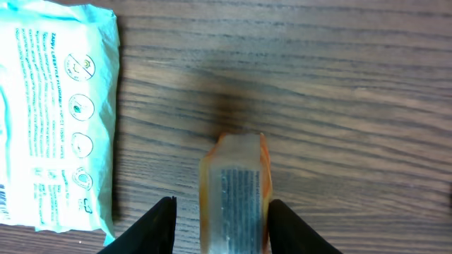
The approach depth from the fingertips to the packet located at (60,39) is about 1.4in.
For the arm to point straight at the packet located at (60,39), its up/down shift in the gripper's own frame is 2.5in up.
To center on the packet located at (60,39), the arm must translate left.
